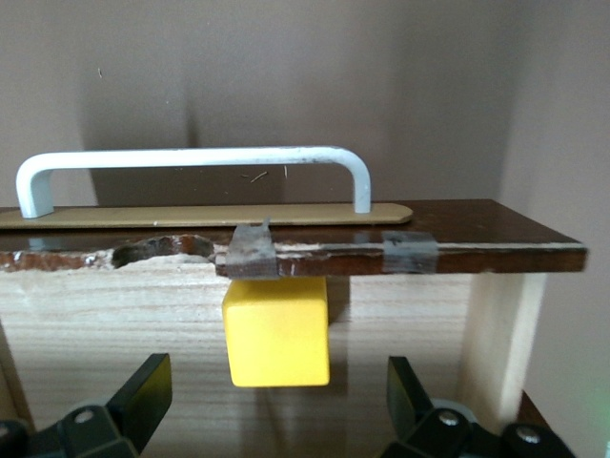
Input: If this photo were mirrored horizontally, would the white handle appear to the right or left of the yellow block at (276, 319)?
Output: right
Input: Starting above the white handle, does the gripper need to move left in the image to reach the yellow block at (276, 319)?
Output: no
